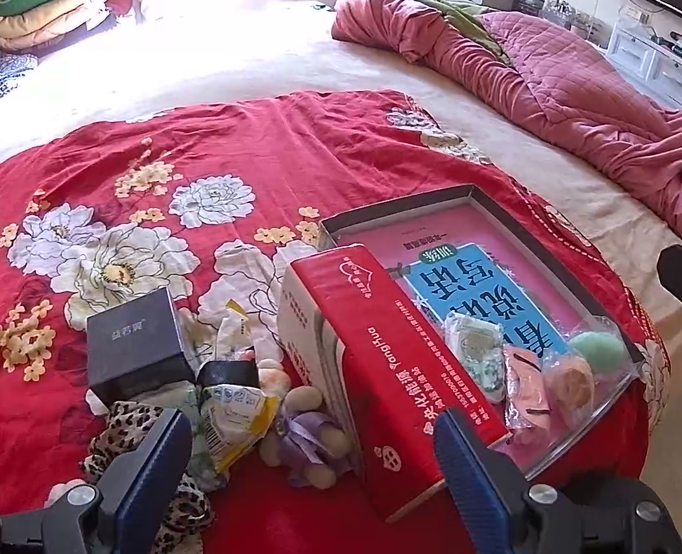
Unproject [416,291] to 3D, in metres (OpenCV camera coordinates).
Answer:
(0.074, 0.014, 0.383)

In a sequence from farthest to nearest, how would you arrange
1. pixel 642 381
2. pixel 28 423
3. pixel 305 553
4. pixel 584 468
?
1. pixel 642 381
2. pixel 584 468
3. pixel 28 423
4. pixel 305 553

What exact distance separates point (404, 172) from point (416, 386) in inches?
14.74

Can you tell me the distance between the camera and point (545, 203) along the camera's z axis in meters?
0.518

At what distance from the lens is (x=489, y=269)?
417 mm

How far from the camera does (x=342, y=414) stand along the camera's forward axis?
0.242 metres

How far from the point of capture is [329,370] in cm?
24.4

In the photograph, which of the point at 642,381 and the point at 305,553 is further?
the point at 642,381

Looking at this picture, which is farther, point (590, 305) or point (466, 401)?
point (590, 305)

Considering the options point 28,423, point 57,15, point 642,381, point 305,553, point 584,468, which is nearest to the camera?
point 305,553

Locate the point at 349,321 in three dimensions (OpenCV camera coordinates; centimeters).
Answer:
(0.5, 2.8, 24.7)

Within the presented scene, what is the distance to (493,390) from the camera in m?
0.294

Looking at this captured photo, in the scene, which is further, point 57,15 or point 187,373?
point 57,15

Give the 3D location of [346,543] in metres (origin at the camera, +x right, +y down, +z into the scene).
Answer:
(0.007, 0.176, 0.223)

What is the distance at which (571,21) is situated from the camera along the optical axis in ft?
5.928

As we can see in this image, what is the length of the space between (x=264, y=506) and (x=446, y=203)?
390 mm

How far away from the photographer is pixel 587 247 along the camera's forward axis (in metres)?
0.457

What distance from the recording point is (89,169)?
481 millimetres

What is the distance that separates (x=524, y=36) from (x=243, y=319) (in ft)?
3.695

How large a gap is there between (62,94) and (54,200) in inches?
21.97

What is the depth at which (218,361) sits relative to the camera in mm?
245

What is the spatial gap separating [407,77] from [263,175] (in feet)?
1.917

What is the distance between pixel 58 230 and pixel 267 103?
0.427m
